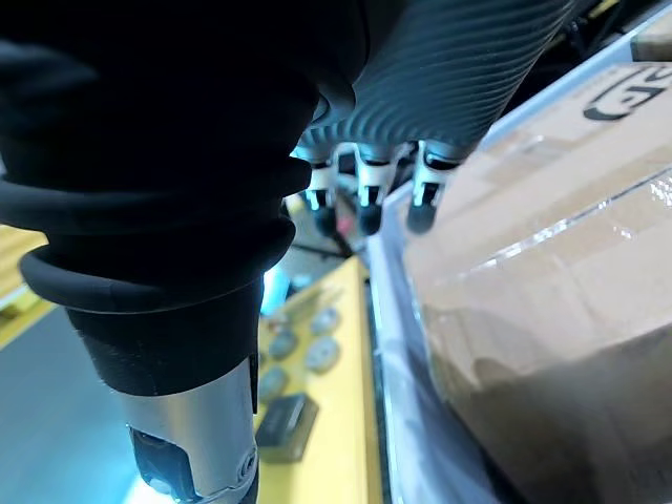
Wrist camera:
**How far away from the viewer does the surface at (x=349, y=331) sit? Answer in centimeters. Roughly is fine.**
I'd say 77 cm.

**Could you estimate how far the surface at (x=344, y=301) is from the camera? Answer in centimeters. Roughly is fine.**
It's 84 cm away.

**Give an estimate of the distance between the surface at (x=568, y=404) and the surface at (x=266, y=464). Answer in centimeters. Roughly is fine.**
I get 56 cm.

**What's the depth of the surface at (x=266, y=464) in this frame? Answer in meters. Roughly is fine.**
Roughly 0.55 m.

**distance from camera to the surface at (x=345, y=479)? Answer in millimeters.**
I'd estimate 495 mm.

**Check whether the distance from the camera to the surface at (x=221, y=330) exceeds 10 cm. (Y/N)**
N

